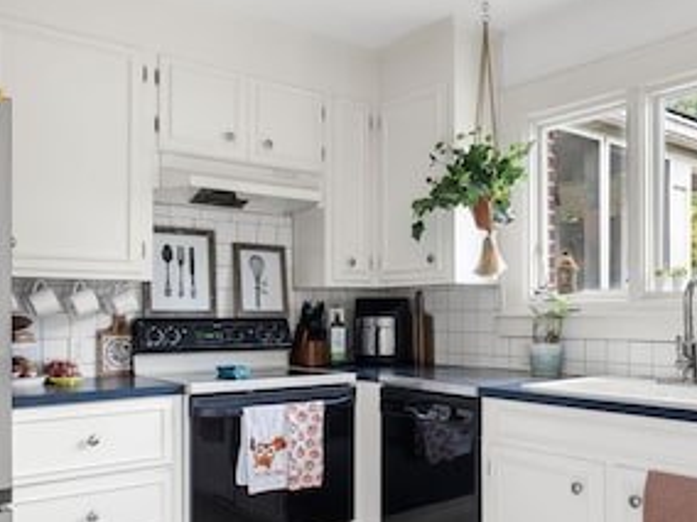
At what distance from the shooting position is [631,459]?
2240 mm

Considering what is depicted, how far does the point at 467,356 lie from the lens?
3714 mm

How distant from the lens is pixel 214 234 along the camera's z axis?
3.70m

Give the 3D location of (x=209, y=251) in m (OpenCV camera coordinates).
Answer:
(-0.63, -0.04, 3.67)

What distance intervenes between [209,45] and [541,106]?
1466 mm

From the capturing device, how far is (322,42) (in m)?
3.74

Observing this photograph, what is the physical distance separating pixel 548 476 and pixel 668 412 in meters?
0.55

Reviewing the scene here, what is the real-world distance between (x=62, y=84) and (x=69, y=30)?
211mm

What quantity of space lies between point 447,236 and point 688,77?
1.20 m

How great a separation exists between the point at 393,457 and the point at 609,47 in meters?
1.95

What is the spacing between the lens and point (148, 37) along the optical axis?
10.6ft

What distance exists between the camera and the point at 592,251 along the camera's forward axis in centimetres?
334

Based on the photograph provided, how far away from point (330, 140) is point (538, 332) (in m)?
1.35

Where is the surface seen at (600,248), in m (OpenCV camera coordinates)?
(1.12, -0.05, 3.30)

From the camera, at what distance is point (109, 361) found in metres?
3.34

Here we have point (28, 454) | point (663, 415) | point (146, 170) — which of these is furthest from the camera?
point (146, 170)

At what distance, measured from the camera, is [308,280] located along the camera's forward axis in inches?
150

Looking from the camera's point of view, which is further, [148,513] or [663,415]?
[148,513]

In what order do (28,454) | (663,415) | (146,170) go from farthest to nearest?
1. (146,170)
2. (28,454)
3. (663,415)

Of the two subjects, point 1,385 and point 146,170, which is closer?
point 1,385

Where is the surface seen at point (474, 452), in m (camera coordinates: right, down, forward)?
(0.48, 0.72, 2.80)

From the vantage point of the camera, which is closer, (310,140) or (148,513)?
(148,513)

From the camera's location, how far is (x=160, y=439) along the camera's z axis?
2.89 m
